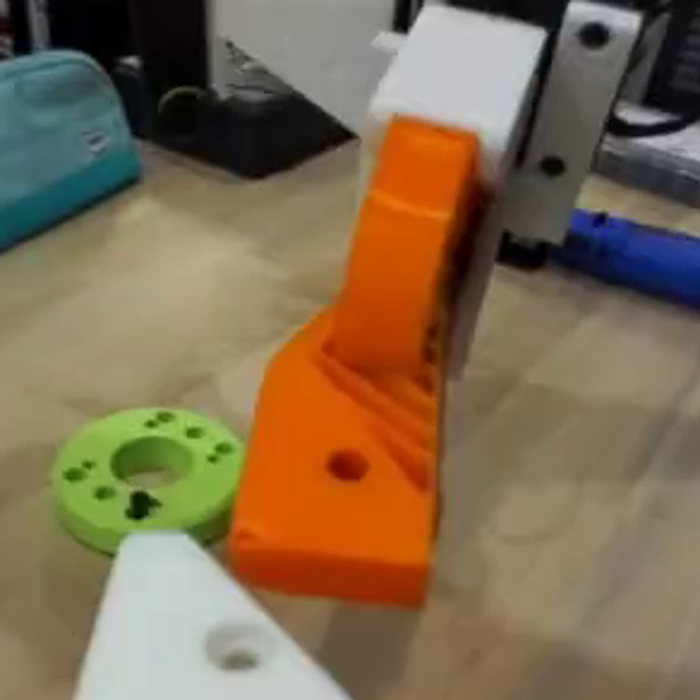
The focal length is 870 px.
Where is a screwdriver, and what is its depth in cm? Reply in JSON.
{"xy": [682, 269], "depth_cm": 59.7}
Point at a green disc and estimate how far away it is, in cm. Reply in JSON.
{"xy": [149, 466], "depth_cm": 42.2}
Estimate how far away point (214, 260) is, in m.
0.609
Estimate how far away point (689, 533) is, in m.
0.433
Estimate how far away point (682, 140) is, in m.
0.813
